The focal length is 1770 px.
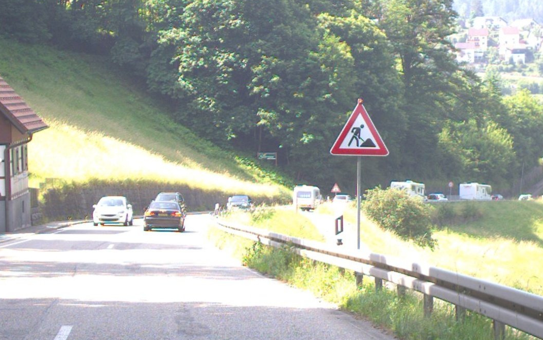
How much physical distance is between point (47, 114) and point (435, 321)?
57654 millimetres

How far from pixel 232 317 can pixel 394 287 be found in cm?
214

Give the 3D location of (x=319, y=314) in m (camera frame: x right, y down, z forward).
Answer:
(0.61, 1.81, 22.21)

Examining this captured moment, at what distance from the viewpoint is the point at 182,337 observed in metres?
18.7

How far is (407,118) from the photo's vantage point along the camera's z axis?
2508cm

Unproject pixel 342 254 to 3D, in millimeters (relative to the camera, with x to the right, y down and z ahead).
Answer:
(1137, 1339, 28203)

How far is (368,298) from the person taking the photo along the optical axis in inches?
913

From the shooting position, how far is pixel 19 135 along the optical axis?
6992 centimetres

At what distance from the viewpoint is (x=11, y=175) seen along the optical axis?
6997 centimetres

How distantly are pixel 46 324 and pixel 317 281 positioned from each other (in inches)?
362

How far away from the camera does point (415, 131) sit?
2520 cm

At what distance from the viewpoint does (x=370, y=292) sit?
24.5m

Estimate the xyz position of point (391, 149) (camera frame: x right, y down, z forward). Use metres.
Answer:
(1.71, -0.29, 25.10)

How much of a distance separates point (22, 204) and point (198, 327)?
5125cm

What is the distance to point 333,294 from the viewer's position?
85.4ft

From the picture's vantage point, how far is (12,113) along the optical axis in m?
69.8
